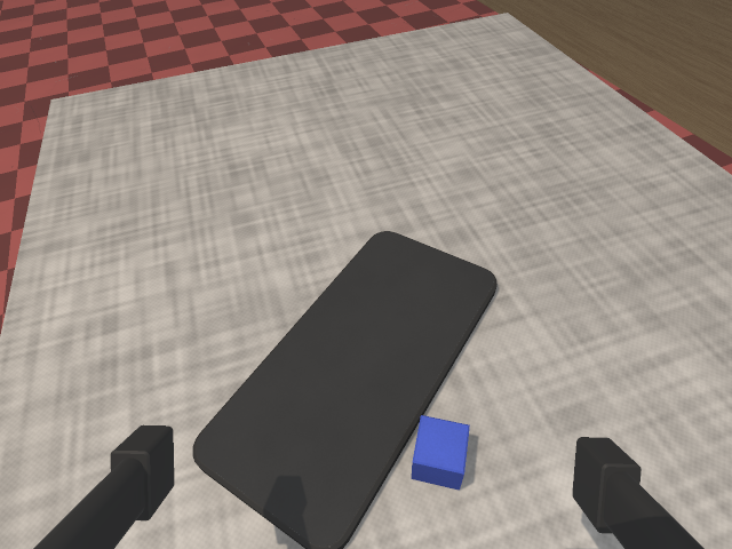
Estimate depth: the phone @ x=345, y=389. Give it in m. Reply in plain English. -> The phone @ x=345, y=389 sits 0.218 metres from the camera.
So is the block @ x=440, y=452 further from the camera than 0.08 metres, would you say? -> Yes
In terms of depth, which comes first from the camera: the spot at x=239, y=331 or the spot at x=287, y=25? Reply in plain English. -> In this photo, of the spot at x=239, y=331 and the spot at x=287, y=25, the one closer to the camera is the spot at x=239, y=331.
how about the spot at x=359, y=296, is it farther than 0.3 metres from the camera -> No
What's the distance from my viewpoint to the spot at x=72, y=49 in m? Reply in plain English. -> Along the camera's viewing axis, the spot at x=72, y=49 is 0.495 metres out.
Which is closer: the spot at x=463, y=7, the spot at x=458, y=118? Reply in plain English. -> In the depth comparison of the spot at x=463, y=7 and the spot at x=458, y=118, the closer one is the spot at x=458, y=118.
